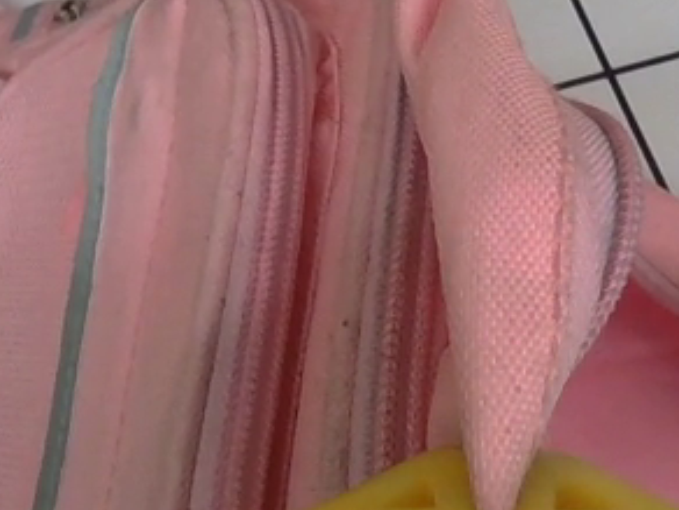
Need the farther of point (610, 85) and point (468, 478) from the camera.
=> Point (610, 85).
How far is point (482, 494) from where the picture was taken?
=> 0.079 m.
the depth at point (594, 224)?
=> 0.094 m.
Depth-wise, point (556, 371) or point (624, 122): which comes first?
=> Point (556, 371).
